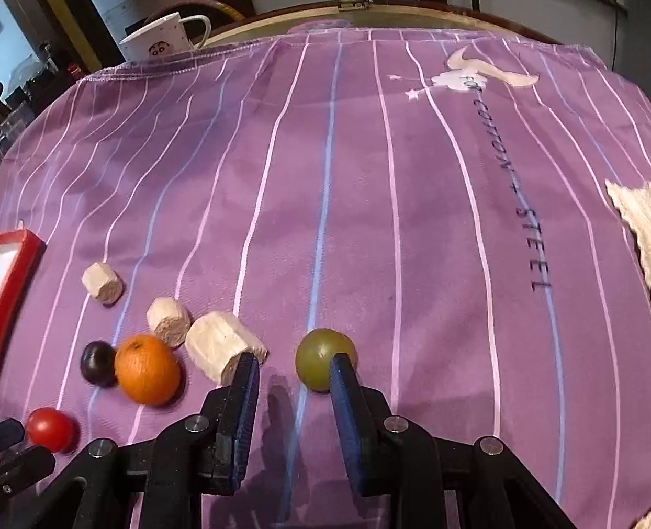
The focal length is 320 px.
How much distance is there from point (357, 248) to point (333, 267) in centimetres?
1.7

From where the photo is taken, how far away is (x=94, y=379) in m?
0.141

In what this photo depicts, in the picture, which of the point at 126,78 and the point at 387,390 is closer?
the point at 387,390

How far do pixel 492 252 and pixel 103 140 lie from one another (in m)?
0.424

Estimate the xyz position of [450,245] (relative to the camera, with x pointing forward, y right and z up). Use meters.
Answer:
(0.161, 0.066, 0.010)

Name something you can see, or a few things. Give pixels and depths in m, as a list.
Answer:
- grape [317,355]: 0.129 m

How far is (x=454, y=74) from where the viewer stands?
258 millimetres

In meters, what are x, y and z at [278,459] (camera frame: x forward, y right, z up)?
(0.123, -0.019, -0.086)

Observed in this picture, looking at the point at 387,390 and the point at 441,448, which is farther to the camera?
the point at 387,390

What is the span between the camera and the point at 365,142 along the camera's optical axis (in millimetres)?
223

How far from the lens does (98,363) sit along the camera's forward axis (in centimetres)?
14.2

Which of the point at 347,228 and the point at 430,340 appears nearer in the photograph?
the point at 430,340

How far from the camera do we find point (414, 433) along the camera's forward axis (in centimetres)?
7.4

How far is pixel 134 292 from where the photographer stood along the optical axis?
18.5 centimetres

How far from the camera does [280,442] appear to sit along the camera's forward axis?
0.417ft

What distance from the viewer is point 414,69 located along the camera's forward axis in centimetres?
28.6

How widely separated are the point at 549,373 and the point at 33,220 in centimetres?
50.0

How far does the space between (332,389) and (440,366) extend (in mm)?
56
